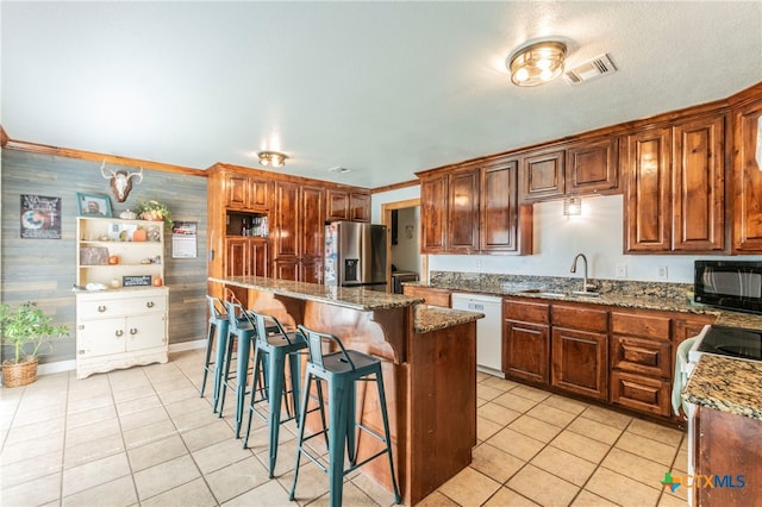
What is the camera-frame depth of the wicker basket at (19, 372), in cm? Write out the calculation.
Edges: (0, 369), (37, 369)
Real size across the line of sight ≈ 36.0 cm
Size in pixels = 37 - 0 = 37 px
Focal length ≈ 350 px
Depth = focal length · real size / size in pixels = 350 · 36.0 / 37 = 340.5 cm
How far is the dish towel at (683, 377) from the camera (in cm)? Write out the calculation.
Edges: (687, 338), (676, 416)
Real size across the line of sight ≈ 39.2 cm
Size in pixels = √((687 - 676)² + (416 - 338)²) = 79 px
Depth = focal length · real size / size in pixels = 350 · 39.2 / 79 = 173.7 cm
